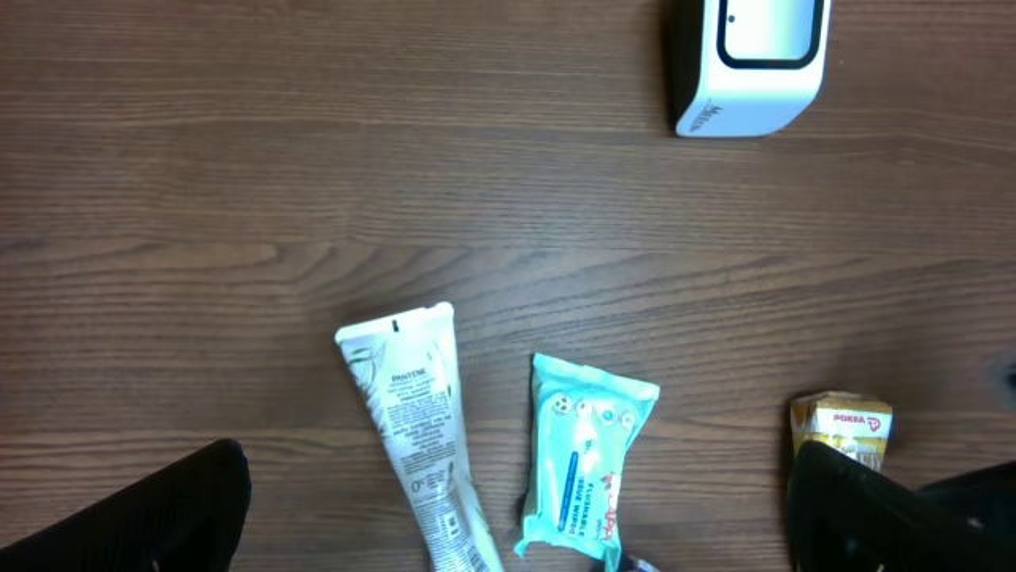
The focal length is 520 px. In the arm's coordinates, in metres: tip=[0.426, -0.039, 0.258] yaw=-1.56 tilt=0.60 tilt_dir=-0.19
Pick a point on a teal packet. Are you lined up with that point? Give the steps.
Teal packet: at (594, 404)
Where the gripper would land, going straight down: (456, 388)
Gap right in the image ≈ 0.093 m
Gap up in the image ≈ -0.011 m
Image right, in the arm's axes = (cos(yaw), sin(yaw)) = (cos(-1.56), sin(-1.56)) = (0.011, -1.000)
Image up, in the arm's axes = (-sin(yaw), cos(yaw)) = (1.000, 0.011)
Move = gap right * image right + gap up * image up = 0.093 * (0.011, -1.000) + (-0.011) * (1.000, 0.011) = (-0.010, -0.093) m
New position = tip + move = (0.426, -0.039) + (-0.010, -0.093) = (0.416, -0.132) m
Length of the move = sqrt((-0.010)^2 + (-0.093)^2) = 0.094 m
Lined up (within 0.02 m)? 0.094 >= 0.02, so no
